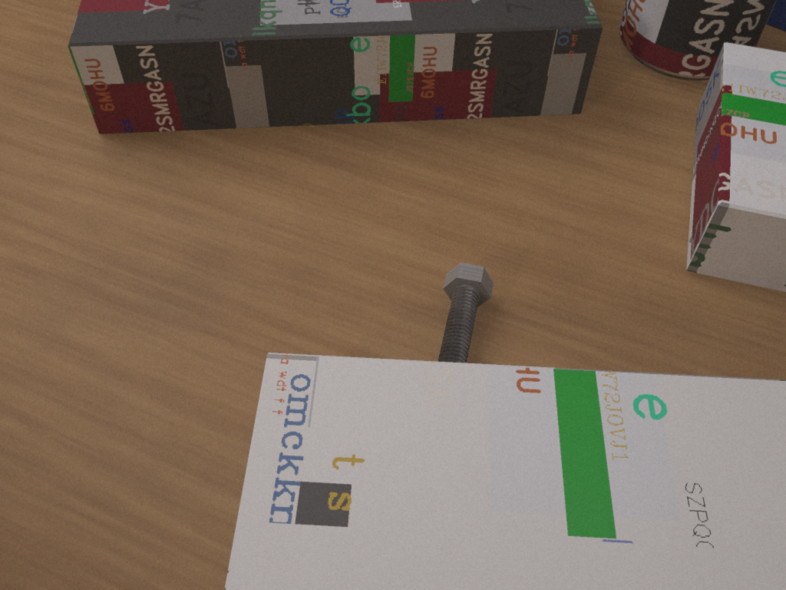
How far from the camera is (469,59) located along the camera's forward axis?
0.886ft

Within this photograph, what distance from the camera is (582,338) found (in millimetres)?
231

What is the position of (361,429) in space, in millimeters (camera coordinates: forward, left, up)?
(179, 7, -31)

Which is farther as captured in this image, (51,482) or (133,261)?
(133,261)

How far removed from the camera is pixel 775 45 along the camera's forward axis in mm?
323

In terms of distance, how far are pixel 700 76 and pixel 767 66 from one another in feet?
0.130

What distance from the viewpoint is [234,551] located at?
0.161 meters

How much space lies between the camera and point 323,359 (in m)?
0.191

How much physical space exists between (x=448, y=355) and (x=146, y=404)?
0.084 meters

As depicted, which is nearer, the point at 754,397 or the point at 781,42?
the point at 754,397

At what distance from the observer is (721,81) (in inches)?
10.31

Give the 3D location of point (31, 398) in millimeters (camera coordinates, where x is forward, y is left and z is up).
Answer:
(216, 99, -28)

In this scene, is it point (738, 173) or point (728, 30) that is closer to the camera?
point (738, 173)

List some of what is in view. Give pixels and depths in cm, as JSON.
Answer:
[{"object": "bolt", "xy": [463, 309], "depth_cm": 22.5}]

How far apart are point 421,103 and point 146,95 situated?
0.315 feet

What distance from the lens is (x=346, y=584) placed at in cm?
15.8

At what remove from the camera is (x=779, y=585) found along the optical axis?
15.9 centimetres

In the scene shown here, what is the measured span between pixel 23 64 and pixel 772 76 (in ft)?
0.903
